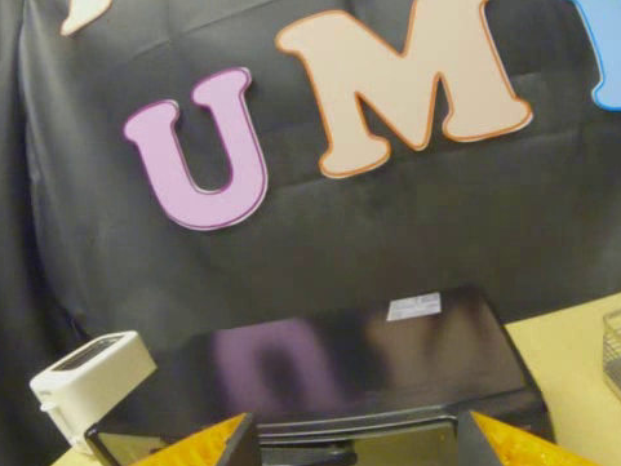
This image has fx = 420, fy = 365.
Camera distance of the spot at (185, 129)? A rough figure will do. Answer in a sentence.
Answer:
Relative to the camera, the spot at (185, 129) sits at a depth of 0.78 m.
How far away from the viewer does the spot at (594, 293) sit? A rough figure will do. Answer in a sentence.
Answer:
In camera coordinates, the spot at (594, 293) has a depth of 0.62 m.
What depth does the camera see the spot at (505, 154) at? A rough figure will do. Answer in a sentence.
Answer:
Measured from the camera, the spot at (505, 154) is 0.62 m away.
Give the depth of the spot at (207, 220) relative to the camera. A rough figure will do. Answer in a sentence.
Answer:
The photo places the spot at (207, 220) at a depth of 0.80 m.
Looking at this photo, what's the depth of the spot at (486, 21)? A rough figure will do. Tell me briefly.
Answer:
The spot at (486, 21) is at a depth of 0.57 m.
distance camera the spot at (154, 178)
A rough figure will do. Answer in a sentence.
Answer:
The spot at (154, 178) lies at roughly 0.82 m from the camera.
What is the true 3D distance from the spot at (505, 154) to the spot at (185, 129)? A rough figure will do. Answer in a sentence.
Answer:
The straight-line distance between the spot at (505, 154) and the spot at (185, 129) is 0.58 m.
